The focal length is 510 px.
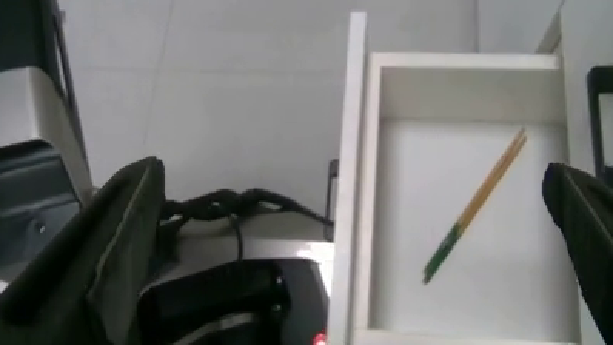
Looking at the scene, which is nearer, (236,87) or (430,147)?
(430,147)

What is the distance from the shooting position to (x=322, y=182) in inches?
42.82

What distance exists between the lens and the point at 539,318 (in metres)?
0.57

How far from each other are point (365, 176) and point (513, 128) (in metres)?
0.23

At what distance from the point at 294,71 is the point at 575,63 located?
31.88 inches

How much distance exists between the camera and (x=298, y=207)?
87.9cm

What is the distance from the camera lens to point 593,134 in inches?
14.77

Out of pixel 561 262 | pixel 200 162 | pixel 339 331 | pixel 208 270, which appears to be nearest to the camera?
pixel 339 331

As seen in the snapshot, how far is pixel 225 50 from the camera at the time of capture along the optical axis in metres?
1.25

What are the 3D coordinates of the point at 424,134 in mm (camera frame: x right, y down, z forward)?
(157, -51, 665)

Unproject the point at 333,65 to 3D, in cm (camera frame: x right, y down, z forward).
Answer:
(6.3, -24.7, 116.2)

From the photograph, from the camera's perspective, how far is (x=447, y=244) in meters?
0.61

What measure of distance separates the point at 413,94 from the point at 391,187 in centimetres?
12.8

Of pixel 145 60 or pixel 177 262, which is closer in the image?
pixel 177 262

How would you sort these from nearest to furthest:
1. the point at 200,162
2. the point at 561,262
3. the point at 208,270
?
the point at 561,262
the point at 208,270
the point at 200,162

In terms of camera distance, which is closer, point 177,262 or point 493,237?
point 493,237

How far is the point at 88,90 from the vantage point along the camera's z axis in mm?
1313

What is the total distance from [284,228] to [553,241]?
0.43 m

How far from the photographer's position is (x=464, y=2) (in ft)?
3.71

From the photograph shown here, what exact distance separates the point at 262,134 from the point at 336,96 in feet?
0.62

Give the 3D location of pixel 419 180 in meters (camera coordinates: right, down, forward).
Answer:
(0.147, 0.010, 0.647)

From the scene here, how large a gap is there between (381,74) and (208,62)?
0.77m

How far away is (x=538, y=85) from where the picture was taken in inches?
21.71
